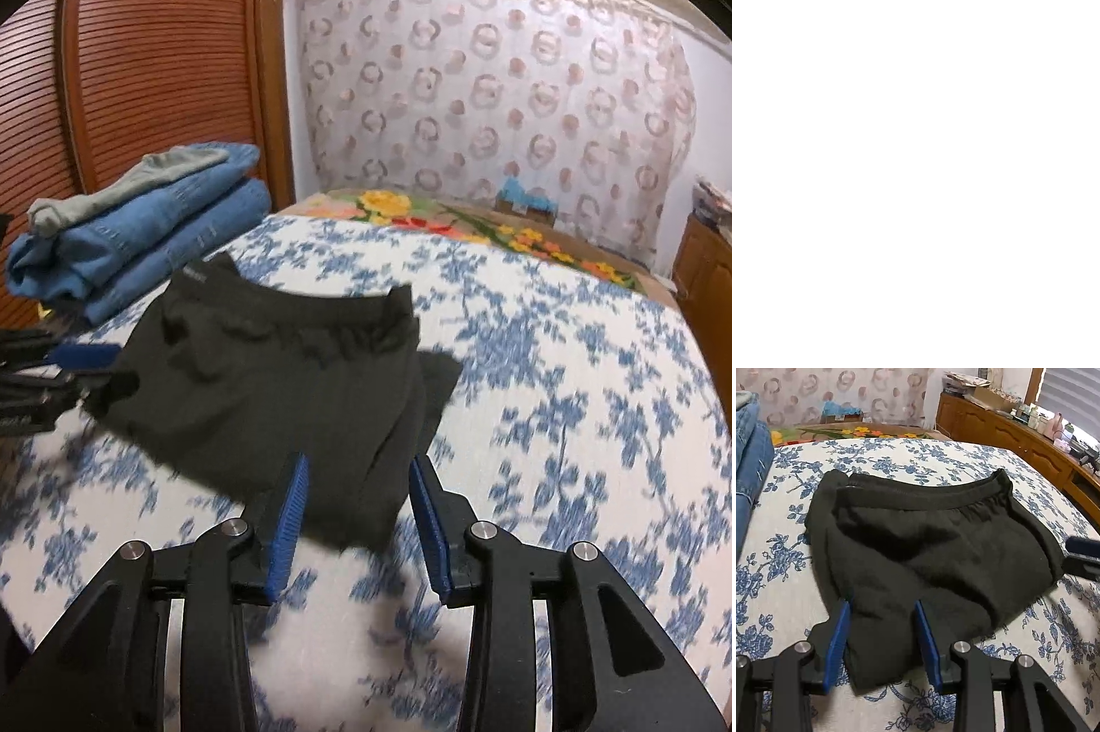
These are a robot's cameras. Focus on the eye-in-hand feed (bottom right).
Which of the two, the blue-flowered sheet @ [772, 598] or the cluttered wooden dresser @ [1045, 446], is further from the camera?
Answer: The cluttered wooden dresser
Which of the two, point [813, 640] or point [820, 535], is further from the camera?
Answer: Point [820, 535]
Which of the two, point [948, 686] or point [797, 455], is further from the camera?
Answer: Point [797, 455]
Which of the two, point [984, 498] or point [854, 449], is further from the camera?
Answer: Point [854, 449]
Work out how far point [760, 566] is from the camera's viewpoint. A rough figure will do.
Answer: 13 cm
